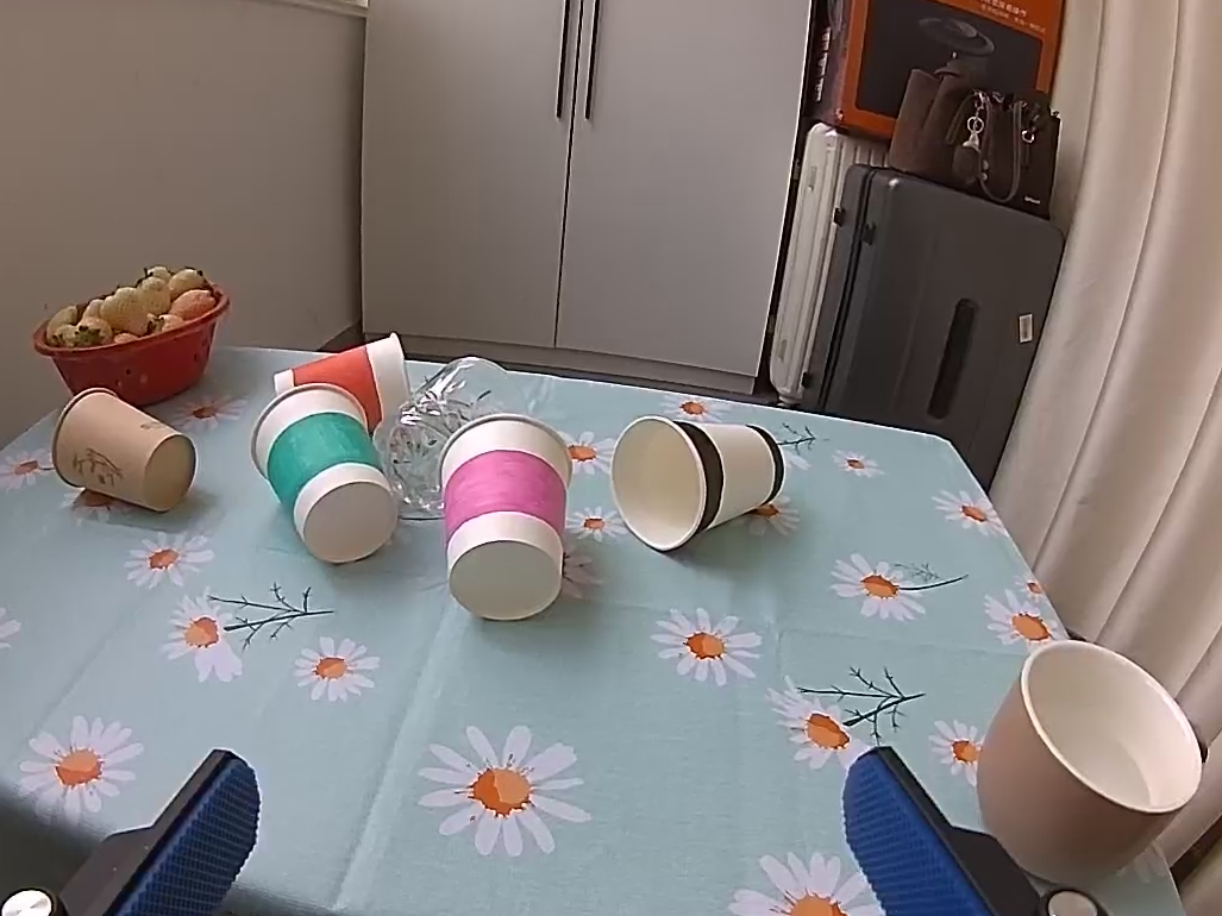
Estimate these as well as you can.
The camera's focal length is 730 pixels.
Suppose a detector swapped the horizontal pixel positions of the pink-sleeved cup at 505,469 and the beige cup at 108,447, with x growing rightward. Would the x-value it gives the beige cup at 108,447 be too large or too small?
too large
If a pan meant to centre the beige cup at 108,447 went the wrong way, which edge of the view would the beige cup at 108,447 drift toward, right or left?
left
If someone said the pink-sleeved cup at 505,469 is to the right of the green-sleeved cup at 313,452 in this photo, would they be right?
yes
